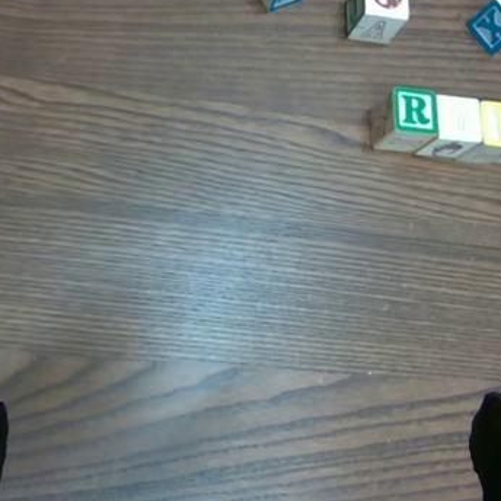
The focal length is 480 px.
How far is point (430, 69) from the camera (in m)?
0.34
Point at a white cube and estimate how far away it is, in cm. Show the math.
Pixel: (386, 12)
Edge pixels: (347, 16), (408, 16)
Apparent span = 408 - 347 = 61 px
Actual span ≈ 3.9 cm
Depth = focal length · actual span / apparent span = 480 · 3.9 / 61 = 30.7 cm
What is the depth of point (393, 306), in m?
0.30
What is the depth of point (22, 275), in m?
0.27
